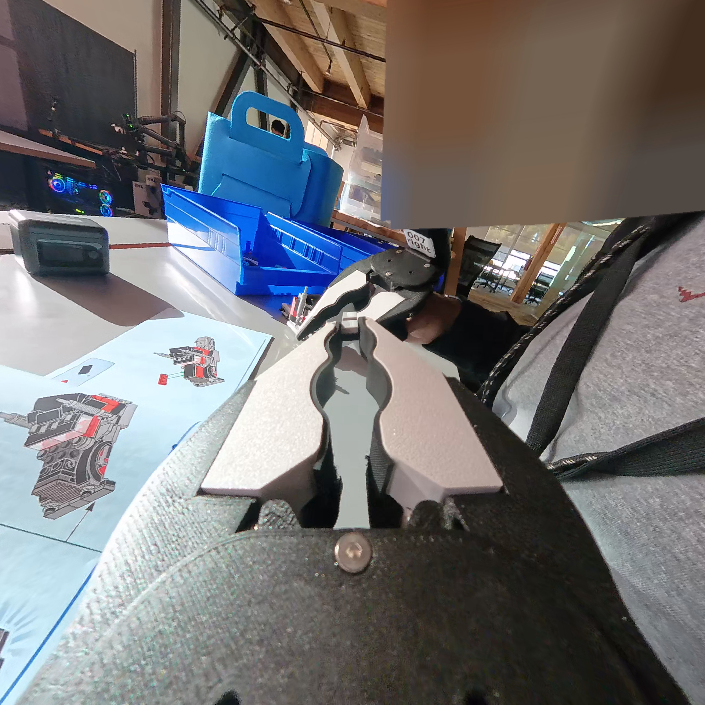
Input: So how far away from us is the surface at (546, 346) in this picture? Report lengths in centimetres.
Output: Roughly 27.0 centimetres.
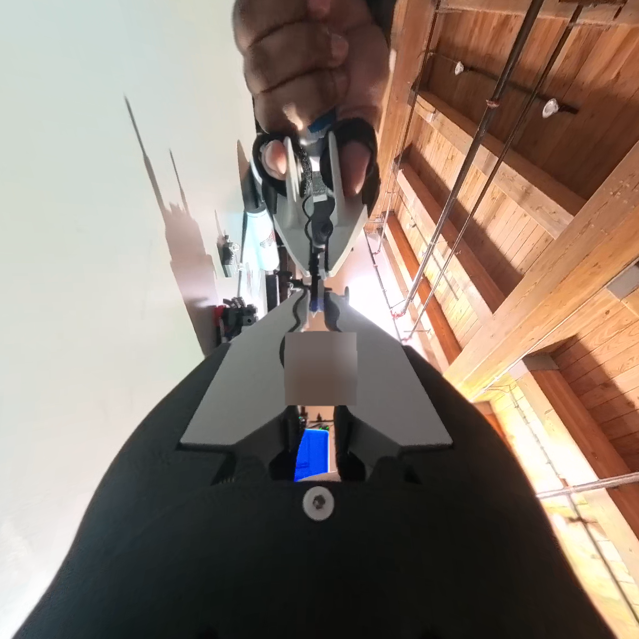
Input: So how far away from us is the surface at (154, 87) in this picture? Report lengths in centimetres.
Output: Roughly 15.0 centimetres.
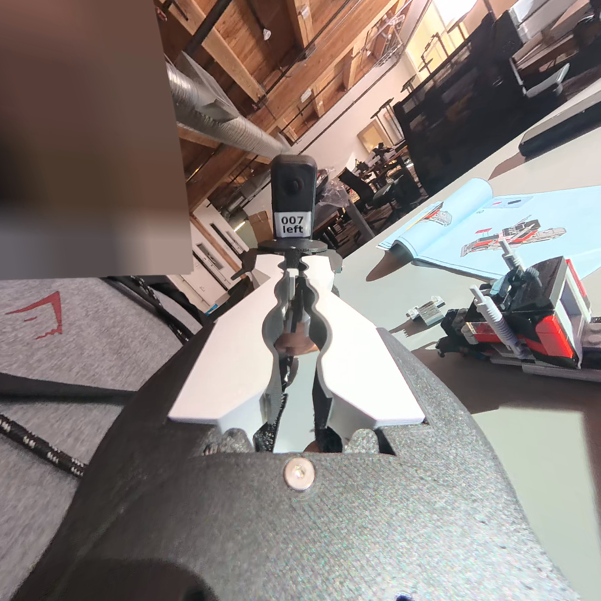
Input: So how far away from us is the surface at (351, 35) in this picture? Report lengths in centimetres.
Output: Roughly 441.4 centimetres.
